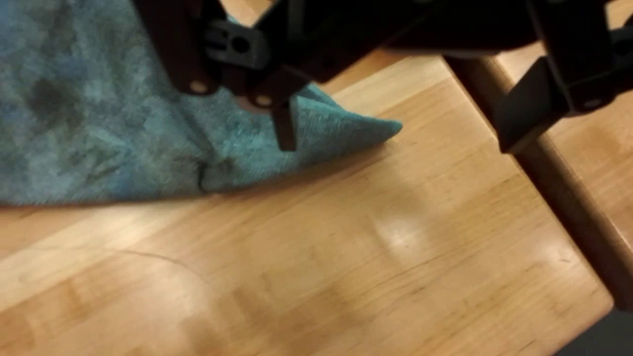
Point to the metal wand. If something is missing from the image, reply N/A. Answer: N/A
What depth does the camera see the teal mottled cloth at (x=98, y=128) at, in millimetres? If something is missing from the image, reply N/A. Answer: ~201 millimeters.
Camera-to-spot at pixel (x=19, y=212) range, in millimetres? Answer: ~192 millimeters.
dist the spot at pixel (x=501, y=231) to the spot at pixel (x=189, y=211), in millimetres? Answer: ~173 millimeters.
